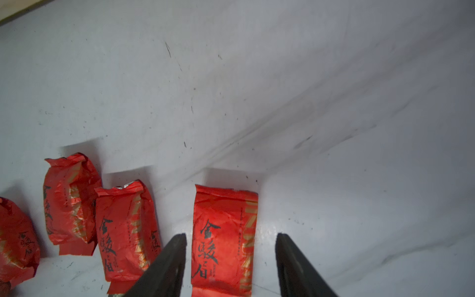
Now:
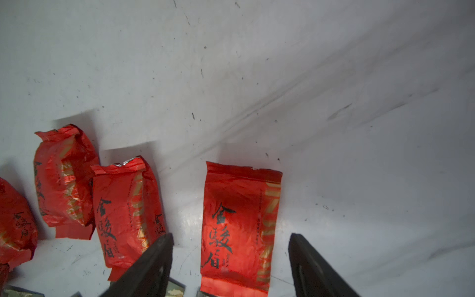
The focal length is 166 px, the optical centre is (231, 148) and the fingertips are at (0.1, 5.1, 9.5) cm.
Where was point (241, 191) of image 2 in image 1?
[224, 209]
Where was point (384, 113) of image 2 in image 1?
[337, 144]
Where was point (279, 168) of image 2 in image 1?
[256, 189]
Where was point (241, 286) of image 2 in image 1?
[227, 294]
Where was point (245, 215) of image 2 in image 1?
[228, 230]
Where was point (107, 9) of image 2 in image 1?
[113, 55]
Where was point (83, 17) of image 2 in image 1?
[91, 61]
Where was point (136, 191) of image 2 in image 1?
[135, 210]
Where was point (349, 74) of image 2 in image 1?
[308, 112]
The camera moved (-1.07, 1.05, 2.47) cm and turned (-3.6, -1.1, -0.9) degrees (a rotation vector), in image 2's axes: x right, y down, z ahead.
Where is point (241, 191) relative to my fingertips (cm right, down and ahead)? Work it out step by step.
Same point in image 1: (224, 209)
Lens distortion: small
Without the rotation = (224, 209) rotated by (3.6, 1.1, 0.9) degrees = (226, 197)
Parallax in x = 226 − 241 = -15 px
Pixels from centre = 226 − 231 = -5 px
Depth = (focal length × move right − pixels from centre × move ahead) ÷ parallax = (166 × (-1.07) − (-5) × 2.47) ÷ (-15) = (-177.62 − (-12.35)) ÷ (-15) = -165.27 ÷ (-15) = 11.0 cm
Right of the camera ≈ 0.7 cm
Down from the camera ≈ 2.7 cm
Offset = (right, down, depth) − fingertips = (0.7, 2.7, 11.0) − (0.1, 5.1, 9.5) = (0.6, -2.4, 1.5) cm
Between the fingers? no
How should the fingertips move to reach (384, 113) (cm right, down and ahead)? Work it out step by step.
Same point in image 1: (337, 144)
Lens distortion: small
Without the rotation = (337, 144) rotated by (3.6, 1.1, 0.9) degrees = (342, 135)
Parallax in x = 342 − 384 = -42 px
Pixels from centre = 342 − 231 = 111 px
Depth = (focal length × move right − pixels from centre × move ahead) ÷ parallax = (166 × (-1.07) − 111 × 2.47) ÷ (-42) = (-177.62 − 274.17) ÷ (-42) = -451.79 ÷ (-42) = 10.8 cm
Right of the camera ≈ 10.0 cm
Down from the camera ≈ -2.1 cm
Offset = (right, down, depth) − fingertips = (10.0, -2.1, 10.8) − (0.1, 5.1, 9.5) = (9.9, -7.2, 1.3) cm
Between the fingers? no
